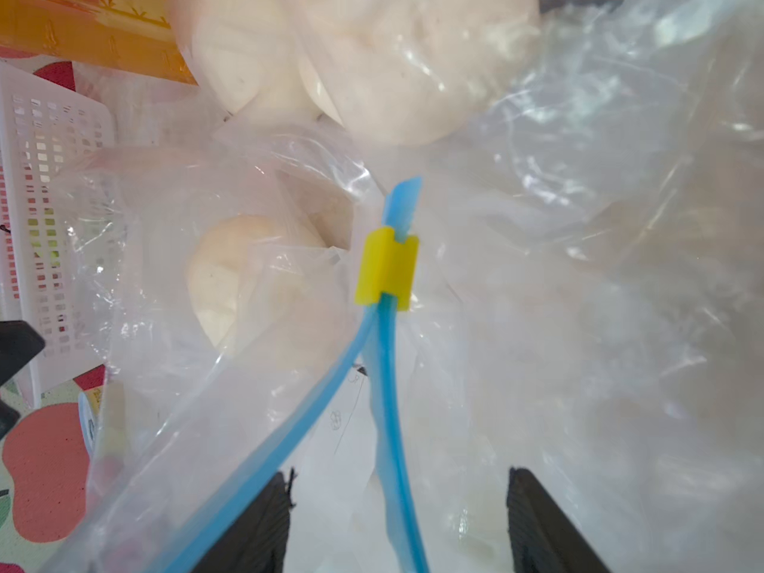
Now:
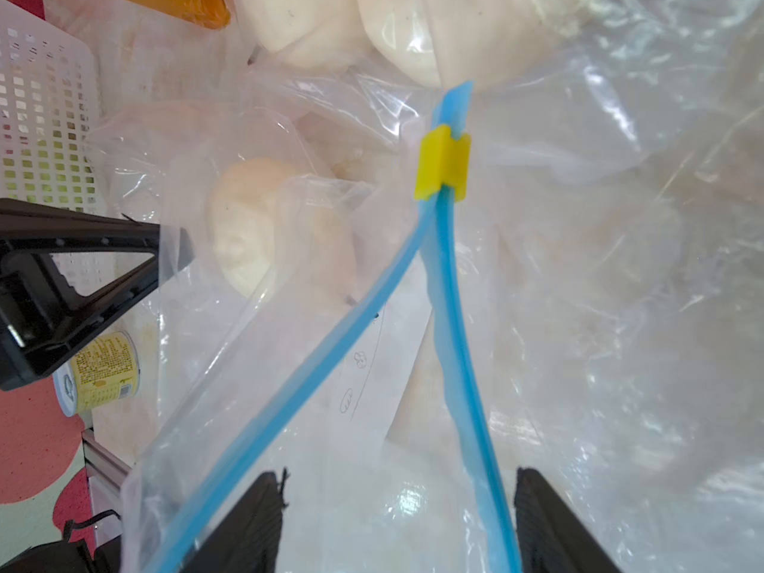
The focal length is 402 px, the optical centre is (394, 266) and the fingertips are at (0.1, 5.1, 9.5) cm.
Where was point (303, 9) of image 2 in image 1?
[252, 75]
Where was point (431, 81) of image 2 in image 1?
[383, 139]
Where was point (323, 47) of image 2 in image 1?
[278, 108]
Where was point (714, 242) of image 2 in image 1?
[686, 301]
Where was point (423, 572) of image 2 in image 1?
out of view
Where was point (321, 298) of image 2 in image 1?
[296, 355]
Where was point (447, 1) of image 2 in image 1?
[368, 67]
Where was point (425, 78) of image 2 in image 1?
[377, 136]
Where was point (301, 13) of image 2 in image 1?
[250, 79]
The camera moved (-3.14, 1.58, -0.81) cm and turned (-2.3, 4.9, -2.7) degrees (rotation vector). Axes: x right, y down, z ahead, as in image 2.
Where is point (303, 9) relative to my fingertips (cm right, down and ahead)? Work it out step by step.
Match in image 1: (252, 75)
Lens distortion: small
With the camera's turn undone = (252, 75) rotated by (2.3, -4.9, 2.7) degrees = (219, 40)
Disparity in x = 219 - 303 = -84 px
Pixels from centre = 219 - 394 = -175 px
Depth = (focal length × move right - pixels from centre × move ahead) / disparity = (402 × (-3.14) - (-175) × (-0.81)) / (-84) = (-1262.28 - 141.75) / (-84) = -1404.03 / (-84) = 16.7 cm
Right of the camera ≈ -3.8 cm
Down from the camera ≈ -10.0 cm
Offset = (right, down, depth) - fingertips = (-3.8, -10.0, 16.7) - (0.1, 5.1, 9.5) = (-3.9, -15.1, 7.2) cm
Between the fingers? no
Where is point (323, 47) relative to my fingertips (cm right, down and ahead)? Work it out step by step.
Match in image 1: (278, 108)
Lens distortion: small
With the camera's turn undone = (278, 108) rotated by (2.3, -4.9, 2.7) degrees = (246, 78)
Disparity in x = 246 - 323 = -77 px
Pixels from centre = 246 - 394 = -148 px
Depth = (focal length × move right - pixels from centre × move ahead) / disparity = (402 × (-3.14) - (-148) × (-0.81)) / (-77) = (-1262.28 - 119.88) / (-77) = -1382.16 / (-77) = 18.0 cm
Right of the camera ≈ -3.2 cm
Down from the camera ≈ -9.2 cm
Offset = (right, down, depth) - fingertips = (-3.2, -9.2, 18.0) - (0.1, 5.1, 9.5) = (-3.3, -14.3, 8.5) cm
Between the fingers? no
